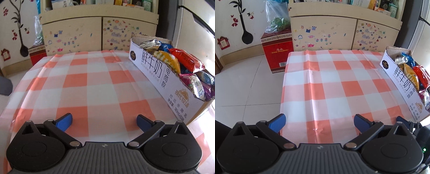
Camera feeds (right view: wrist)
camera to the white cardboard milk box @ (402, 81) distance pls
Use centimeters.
27.3 cm
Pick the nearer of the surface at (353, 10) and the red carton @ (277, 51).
The surface at (353, 10)
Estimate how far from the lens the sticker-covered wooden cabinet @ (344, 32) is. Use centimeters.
39.5 cm
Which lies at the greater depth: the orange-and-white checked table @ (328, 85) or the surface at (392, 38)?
The surface at (392, 38)
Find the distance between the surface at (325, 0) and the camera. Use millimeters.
299 mm
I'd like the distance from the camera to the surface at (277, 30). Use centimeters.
53.2 cm
